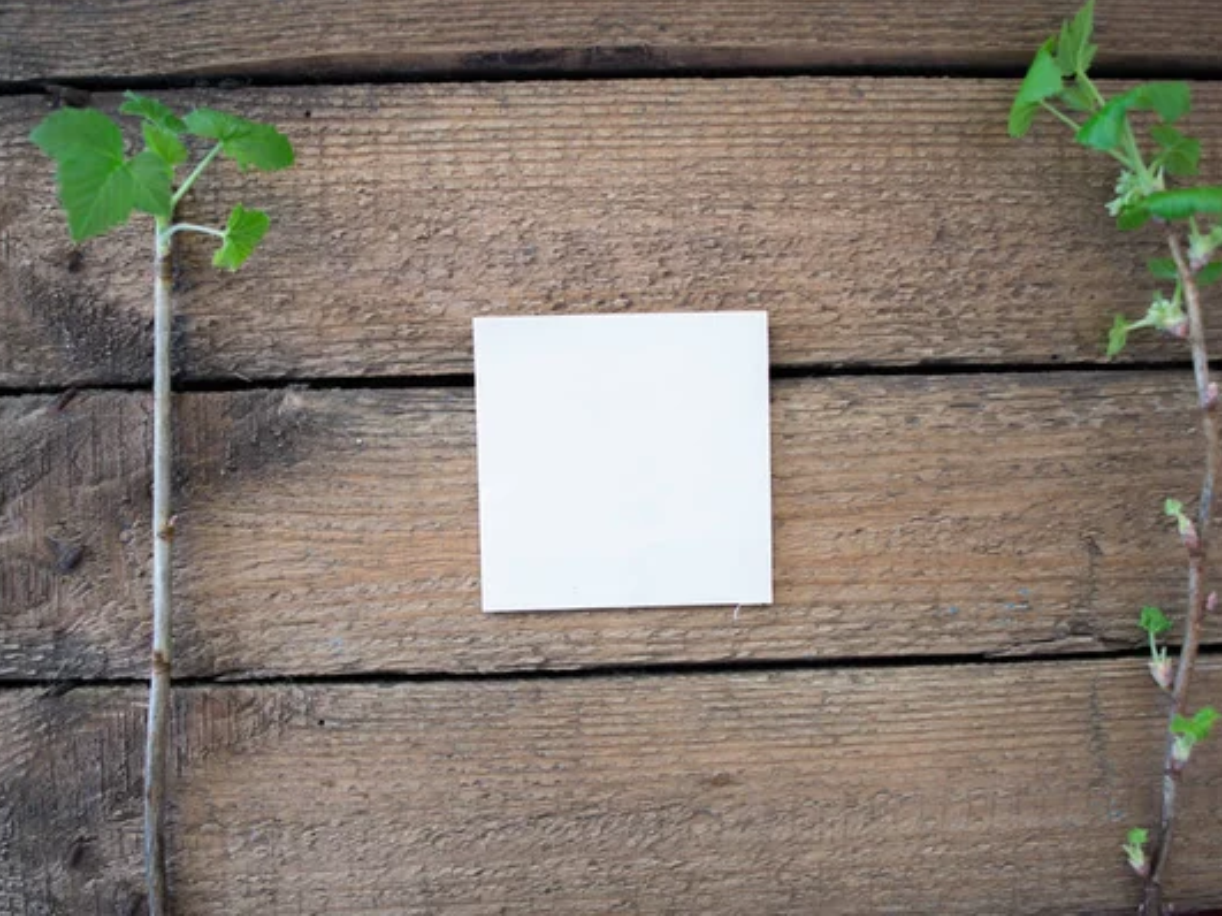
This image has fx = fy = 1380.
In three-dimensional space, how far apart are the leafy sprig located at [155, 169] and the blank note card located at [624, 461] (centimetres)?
17.4
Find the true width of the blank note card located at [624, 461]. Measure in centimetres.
10.7
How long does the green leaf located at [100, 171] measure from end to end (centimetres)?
4.6
